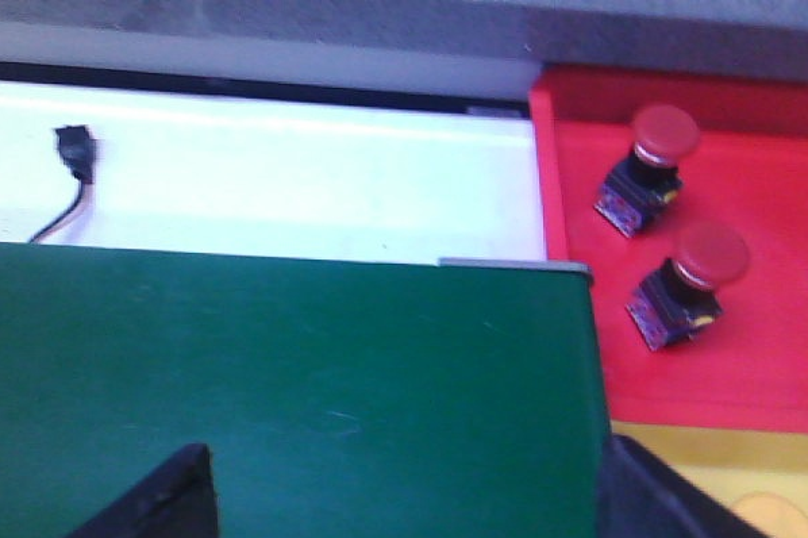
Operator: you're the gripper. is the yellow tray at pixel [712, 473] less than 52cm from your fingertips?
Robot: Yes
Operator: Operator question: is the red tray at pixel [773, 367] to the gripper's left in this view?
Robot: No
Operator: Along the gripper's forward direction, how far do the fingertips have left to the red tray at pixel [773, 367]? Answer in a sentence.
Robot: In the pointing direction, the distance still to close between the jaws and the red tray at pixel [773, 367] is 26.1cm.
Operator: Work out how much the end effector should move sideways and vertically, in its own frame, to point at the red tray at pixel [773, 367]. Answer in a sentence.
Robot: The in-plane displacement from the gripper axis to the red tray at pixel [773, 367] amounts to 21.2cm to the right and 10.0cm down.
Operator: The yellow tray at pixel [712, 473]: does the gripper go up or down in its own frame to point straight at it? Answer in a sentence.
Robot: To aim directly at the yellow tray at pixel [712, 473], the end effector must shift, in its own frame, down.
